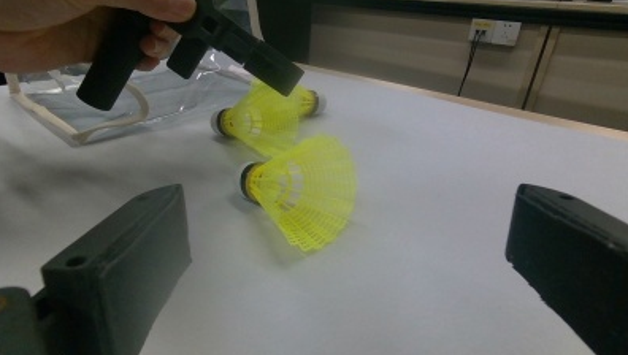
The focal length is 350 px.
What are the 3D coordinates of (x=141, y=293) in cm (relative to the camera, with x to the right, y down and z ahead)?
(-3.2, 2.2, 6.5)

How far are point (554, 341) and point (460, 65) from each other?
5.593 feet

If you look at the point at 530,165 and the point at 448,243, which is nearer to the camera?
the point at 448,243

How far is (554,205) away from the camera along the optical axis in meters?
0.078

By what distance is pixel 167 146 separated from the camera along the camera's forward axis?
0.311 meters

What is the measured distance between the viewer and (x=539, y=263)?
0.270ft

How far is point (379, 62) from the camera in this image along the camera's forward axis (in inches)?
74.22

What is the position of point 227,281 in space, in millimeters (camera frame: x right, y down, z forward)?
(-45, 54, 178)

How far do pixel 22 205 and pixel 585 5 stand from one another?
5.711 ft

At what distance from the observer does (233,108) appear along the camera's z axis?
31.1 centimetres

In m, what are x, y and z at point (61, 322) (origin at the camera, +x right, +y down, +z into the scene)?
(-0.038, 0.022, 0.052)

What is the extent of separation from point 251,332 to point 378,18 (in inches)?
75.25

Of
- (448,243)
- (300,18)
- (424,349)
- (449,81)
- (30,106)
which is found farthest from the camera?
(449,81)

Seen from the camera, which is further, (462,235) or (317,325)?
(462,235)

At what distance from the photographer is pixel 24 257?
0.191 m

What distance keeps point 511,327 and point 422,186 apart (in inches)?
4.77

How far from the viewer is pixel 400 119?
0.374m

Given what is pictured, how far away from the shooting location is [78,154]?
0.970ft

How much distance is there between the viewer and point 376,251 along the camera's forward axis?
20.0 cm

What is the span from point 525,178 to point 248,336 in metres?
0.244

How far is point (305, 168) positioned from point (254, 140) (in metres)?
0.107

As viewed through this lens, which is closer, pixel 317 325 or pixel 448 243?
pixel 317 325

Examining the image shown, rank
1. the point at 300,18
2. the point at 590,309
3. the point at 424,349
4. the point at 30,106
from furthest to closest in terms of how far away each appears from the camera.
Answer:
1. the point at 300,18
2. the point at 30,106
3. the point at 424,349
4. the point at 590,309
